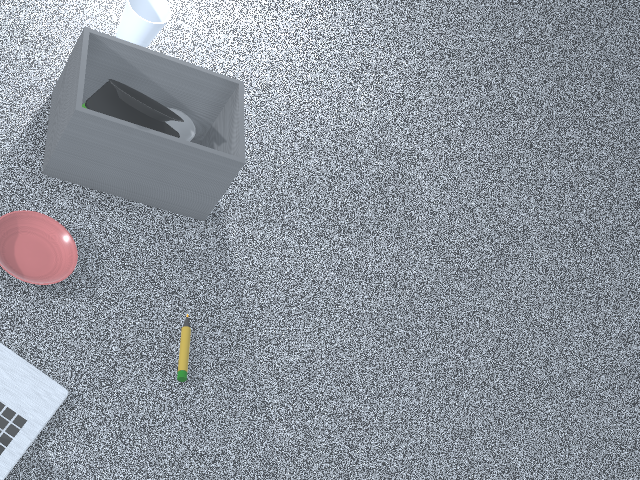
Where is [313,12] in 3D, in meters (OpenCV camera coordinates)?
(-0.015, -0.511, 2.703)

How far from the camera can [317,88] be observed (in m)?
2.546

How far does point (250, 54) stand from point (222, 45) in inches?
2.52

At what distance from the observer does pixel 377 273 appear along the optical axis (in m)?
2.298

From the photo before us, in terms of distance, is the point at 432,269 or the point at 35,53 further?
the point at 432,269

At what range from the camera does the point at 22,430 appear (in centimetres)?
172.3

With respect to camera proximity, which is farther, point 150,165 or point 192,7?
point 192,7

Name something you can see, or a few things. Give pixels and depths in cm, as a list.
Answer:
- plate (145,99): 212.1 cm
- marker (184,351): 194.3 cm

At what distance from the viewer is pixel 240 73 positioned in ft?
8.043

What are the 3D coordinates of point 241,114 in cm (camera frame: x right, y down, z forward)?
(-13.8, -22.0, 211.3)

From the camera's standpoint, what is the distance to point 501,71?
294.2cm

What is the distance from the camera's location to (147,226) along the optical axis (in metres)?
2.084

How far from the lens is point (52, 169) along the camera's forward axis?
6.660 ft

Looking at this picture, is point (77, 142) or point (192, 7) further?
point (192, 7)

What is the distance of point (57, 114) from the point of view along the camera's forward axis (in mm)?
2055

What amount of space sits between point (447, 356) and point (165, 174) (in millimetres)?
635

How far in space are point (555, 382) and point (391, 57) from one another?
851 mm

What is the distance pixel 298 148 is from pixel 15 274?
72.0 centimetres
